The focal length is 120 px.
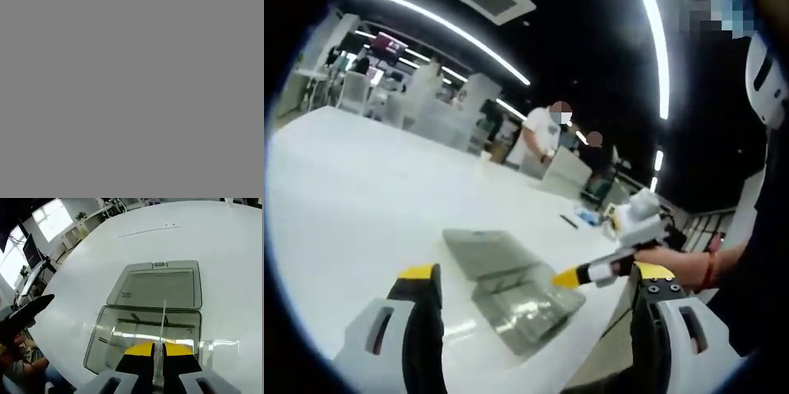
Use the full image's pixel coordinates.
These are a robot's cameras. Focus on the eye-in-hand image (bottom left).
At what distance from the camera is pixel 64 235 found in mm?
3564

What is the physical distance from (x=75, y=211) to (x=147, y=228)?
18.439ft

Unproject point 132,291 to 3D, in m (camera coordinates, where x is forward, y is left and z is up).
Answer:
(0.229, -0.003, 0.008)

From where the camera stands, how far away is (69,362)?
0.224 metres

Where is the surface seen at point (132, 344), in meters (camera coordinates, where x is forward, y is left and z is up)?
(0.192, 0.000, -0.086)

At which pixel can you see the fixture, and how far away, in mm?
(145, 322), 204 mm

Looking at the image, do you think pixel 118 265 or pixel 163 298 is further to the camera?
pixel 118 265

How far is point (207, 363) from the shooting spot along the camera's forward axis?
121 millimetres

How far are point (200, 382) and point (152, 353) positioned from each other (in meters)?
0.043

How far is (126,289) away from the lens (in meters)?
0.238

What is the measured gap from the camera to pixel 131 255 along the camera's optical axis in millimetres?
355

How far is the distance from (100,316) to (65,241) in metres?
4.981

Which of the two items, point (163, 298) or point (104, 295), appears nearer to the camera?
point (163, 298)

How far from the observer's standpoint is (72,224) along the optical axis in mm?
4003

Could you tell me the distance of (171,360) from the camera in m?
0.069

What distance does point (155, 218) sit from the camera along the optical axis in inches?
20.02

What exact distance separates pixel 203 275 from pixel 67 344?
372 millimetres

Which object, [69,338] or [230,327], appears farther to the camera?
[69,338]
